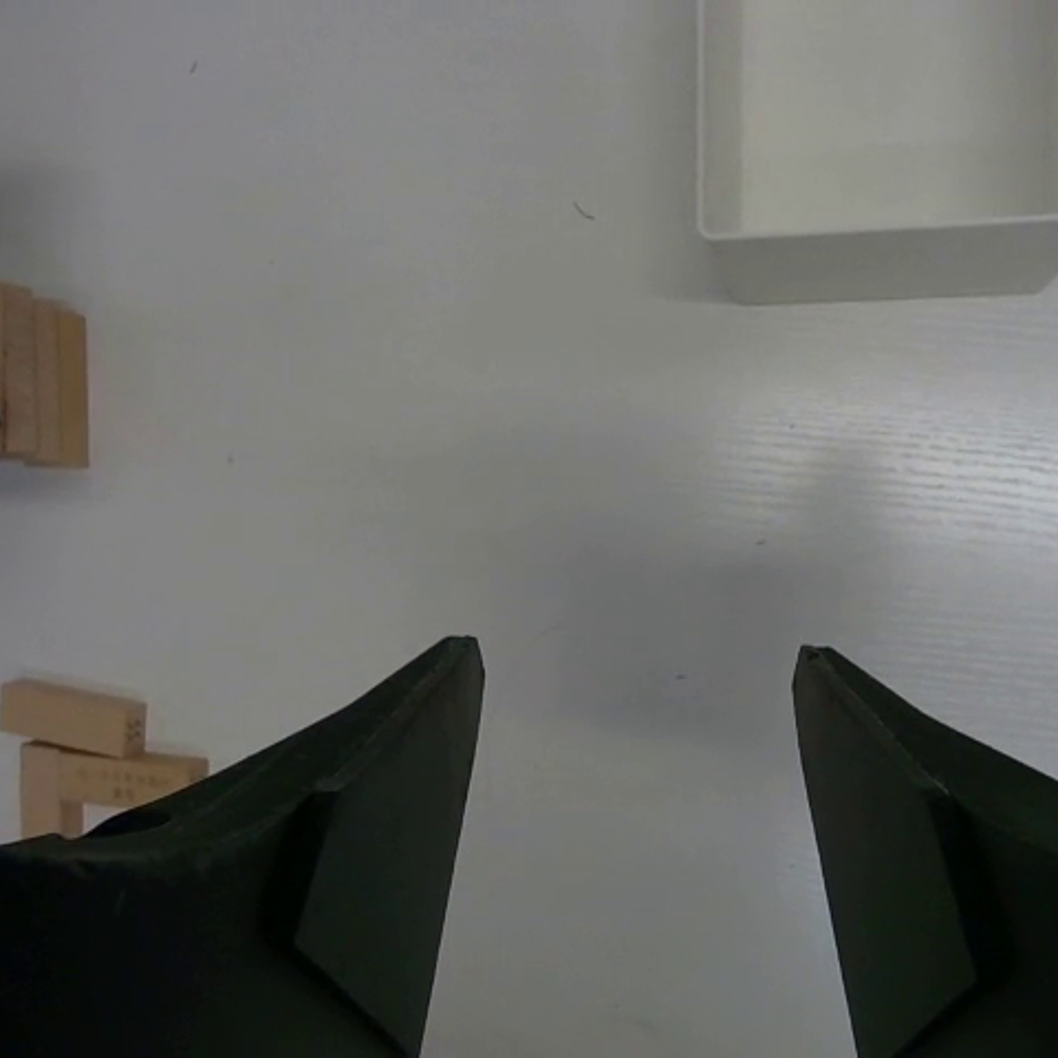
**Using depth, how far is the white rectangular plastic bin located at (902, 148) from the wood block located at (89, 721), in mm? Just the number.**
453

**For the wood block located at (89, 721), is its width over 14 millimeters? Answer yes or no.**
Yes

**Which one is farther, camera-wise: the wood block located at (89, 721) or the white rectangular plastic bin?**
wood block

